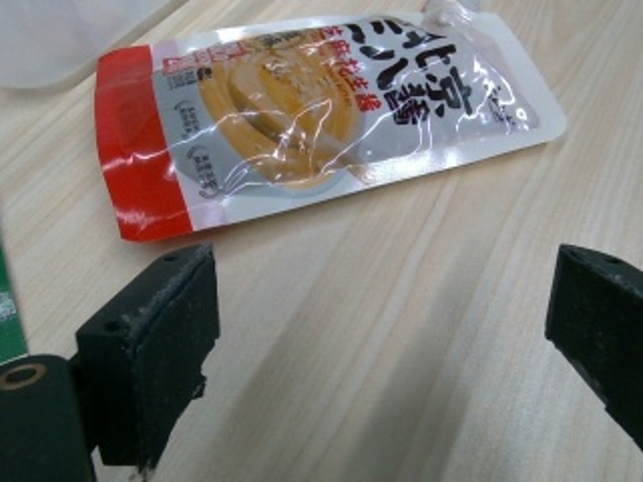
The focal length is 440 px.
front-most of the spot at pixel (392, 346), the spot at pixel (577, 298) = spot at pixel (577, 298)
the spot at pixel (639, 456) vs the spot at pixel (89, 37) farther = spot at pixel (89, 37)
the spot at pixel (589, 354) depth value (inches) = 3.1
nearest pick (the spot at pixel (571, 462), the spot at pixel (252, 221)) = spot at pixel (571, 462)
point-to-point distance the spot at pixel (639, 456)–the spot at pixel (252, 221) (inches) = 5.2
